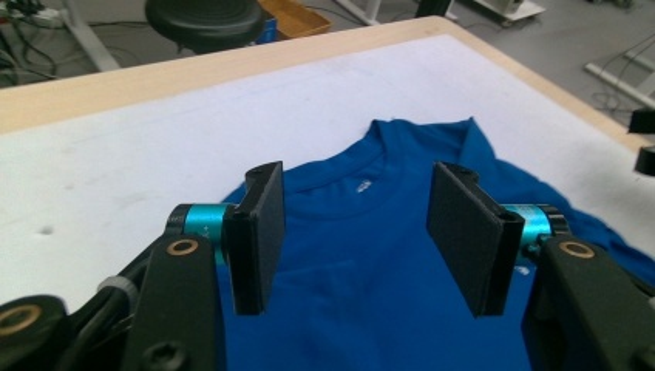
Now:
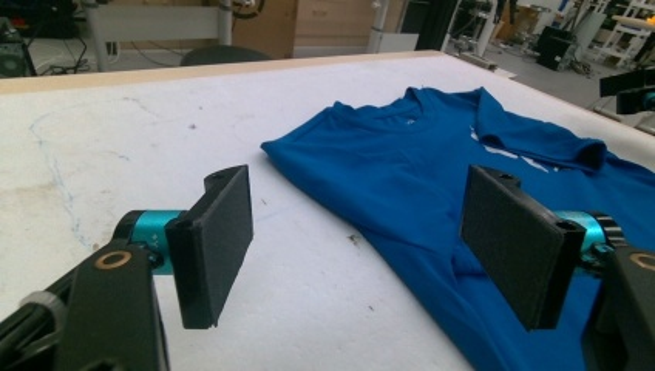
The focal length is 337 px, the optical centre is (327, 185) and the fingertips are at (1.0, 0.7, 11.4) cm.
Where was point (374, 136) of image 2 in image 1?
[305, 228]
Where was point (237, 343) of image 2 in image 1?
out of view
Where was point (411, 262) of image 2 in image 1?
out of view
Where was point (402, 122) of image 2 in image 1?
[351, 190]
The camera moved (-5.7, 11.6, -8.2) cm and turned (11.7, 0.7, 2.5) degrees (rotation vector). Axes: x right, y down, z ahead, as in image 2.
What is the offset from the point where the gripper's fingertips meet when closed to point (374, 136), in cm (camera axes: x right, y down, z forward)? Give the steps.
Match in image 1: (305, 228)
Lens distortion: small
Without the rotation = (305, 228) rotated by (-11.7, -0.7, -2.5) degrees = (303, 302)
Parallax in y = 302 - 136 = 166 px
Pixels from centre = 302 - 185 = 117 px
Depth = (focal length × move down - pixels from centre × move ahead) / parallax = (337 × 11.6 - 117 × (-8.2)) / 166 = (3909.2 - (-959.4)) / 166 = 4868.6 / 166 = 29.3 cm
Right of the camera = (x - centre x) × depth / focal length = (374 - 327) × 29.3 / 337 = 4.1 cm
Down from the camera = (y - centre y) × depth / focal length = (136 - 185) × 29.3 / 337 = -4.3 cm
From the fingertips = (right, down, depth) - fingertips = (4.1, -4.3, 29.3) - (1.0, 0.7, 11.4) = (3.1, -5.0, 17.9) cm
Is that point where the fingertips would close? no
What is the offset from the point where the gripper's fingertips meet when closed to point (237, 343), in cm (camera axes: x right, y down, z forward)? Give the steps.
Match in image 1: out of view, so can't triangulate
Estimated depth ≈ 13.3 cm
Right of the camera = (x - centre x) × depth / focal length = (237 - 327) × 13.3 / 337 = -3.6 cm
Down from the camera = (y - centre y) × depth / focal length = (343 - 185) × 13.3 / 337 = 6.2 cm
From the fingertips = (right, down, depth) - fingertips = (-3.6, 6.2, 13.3) - (1.0, 0.7, 11.4) = (-4.6, 5.5, 1.9) cm
Is that point where the fingertips would close? no
